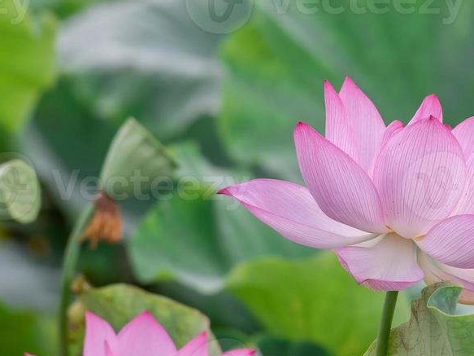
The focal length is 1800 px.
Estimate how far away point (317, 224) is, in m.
1.062
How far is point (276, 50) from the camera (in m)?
1.815
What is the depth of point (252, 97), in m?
1.782
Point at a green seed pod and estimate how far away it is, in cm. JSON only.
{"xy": [134, 162], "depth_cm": 122.8}
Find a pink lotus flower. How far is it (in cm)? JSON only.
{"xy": [412, 195], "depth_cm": 103.3}
